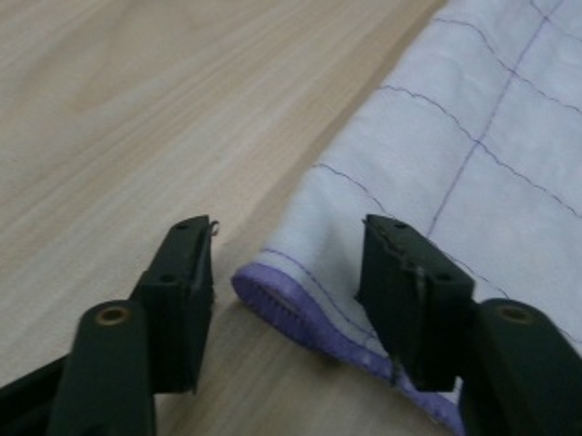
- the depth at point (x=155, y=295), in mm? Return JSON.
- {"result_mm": 68}
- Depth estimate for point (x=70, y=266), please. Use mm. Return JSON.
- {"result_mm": 106}
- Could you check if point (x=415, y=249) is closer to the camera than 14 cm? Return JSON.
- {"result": true}
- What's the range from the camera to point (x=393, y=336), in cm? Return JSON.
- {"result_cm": 7.9}
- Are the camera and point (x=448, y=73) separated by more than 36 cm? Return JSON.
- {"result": false}
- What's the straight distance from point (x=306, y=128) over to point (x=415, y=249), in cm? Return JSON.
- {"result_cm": 7.5}
